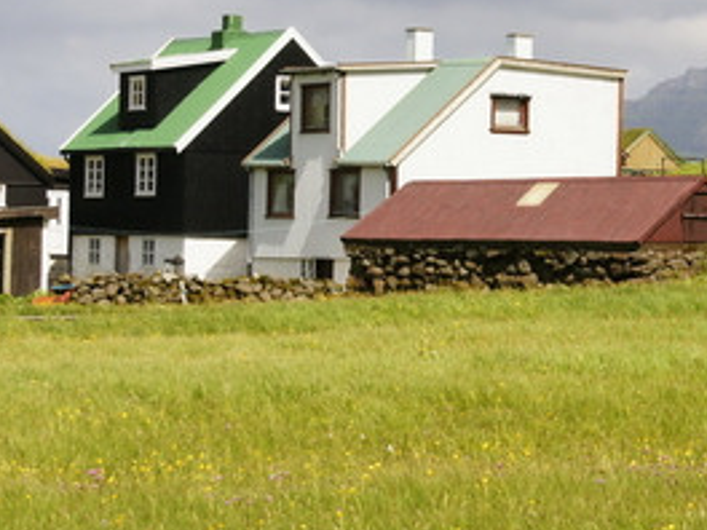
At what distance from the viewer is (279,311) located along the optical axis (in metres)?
36.2

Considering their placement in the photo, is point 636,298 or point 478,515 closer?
point 478,515

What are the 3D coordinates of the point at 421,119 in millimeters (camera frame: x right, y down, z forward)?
(2325, -4965, 57915)

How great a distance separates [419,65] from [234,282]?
1088 centimetres

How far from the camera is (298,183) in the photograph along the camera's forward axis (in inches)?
2419

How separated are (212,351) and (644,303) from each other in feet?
36.1

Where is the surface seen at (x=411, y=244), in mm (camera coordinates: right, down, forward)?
(1780, -623, 52662)

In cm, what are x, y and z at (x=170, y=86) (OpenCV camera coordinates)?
(-750, -730, 7005)

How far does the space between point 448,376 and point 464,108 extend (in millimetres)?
37948

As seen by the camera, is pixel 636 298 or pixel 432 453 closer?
pixel 432 453

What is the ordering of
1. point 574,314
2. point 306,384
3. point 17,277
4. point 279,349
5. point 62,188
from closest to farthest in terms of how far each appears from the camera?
point 306,384 → point 279,349 → point 574,314 → point 17,277 → point 62,188

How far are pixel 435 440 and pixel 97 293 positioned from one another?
4609cm

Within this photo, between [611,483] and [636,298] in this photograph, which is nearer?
[611,483]

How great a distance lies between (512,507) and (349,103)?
159ft

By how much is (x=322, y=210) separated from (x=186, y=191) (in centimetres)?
814

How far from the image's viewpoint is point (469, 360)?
23.7m

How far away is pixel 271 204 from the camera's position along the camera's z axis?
62.8 m

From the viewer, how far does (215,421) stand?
18.8m

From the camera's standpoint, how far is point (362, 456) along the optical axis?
16203mm

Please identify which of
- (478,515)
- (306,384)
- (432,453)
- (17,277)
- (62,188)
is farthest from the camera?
(62,188)

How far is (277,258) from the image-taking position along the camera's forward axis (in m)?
62.0

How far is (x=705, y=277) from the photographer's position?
147 ft

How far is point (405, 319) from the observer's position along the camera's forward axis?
34.8 meters
